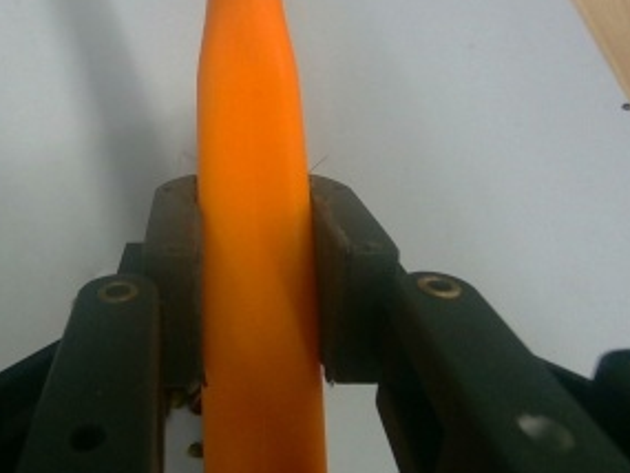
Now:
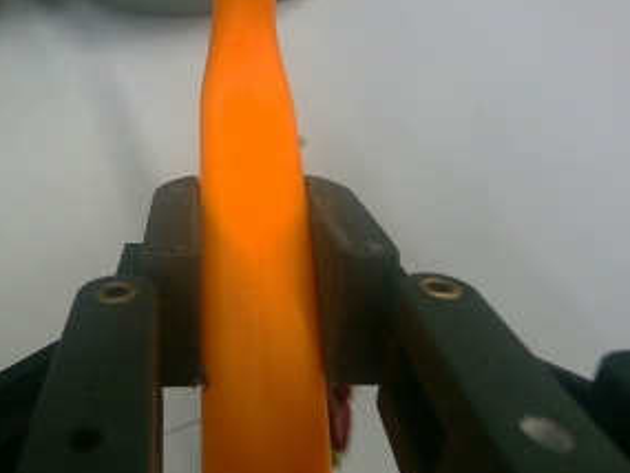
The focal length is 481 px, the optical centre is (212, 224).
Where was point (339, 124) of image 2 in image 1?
[132, 156]
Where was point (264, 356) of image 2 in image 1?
moved
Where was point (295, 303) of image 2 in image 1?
moved
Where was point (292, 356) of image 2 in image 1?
moved
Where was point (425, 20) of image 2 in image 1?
[306, 5]
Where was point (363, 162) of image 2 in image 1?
hidden
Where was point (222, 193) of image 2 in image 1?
moved
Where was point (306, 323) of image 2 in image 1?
moved
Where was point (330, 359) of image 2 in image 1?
on the gripper
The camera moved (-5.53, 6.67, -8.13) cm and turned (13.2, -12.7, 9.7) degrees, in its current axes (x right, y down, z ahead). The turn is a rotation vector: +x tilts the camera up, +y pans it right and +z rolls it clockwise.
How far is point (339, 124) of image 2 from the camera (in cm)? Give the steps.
Same point in image 1: (132, 156)
Lens distortion: small
Without the rotation = (132, 156) rotated by (-13.2, 12.7, -9.7) degrees = (239, 273)
Shift in y = 273 - 124 = 149 px
Pixels from centre = 273 - 224 = 49 px
Depth = (focal length * move down - pixels from centre * move ahead) / shift = (481 * 6.67 - 49 * (-8.13)) / 149 = (3208.27 - (-398.37)) / 149 = 3606.64 / 149 = 24.2 cm
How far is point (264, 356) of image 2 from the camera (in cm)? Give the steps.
Same point in image 1: it moved, so can't triangulate
Depth by eye ~ 8.4 cm
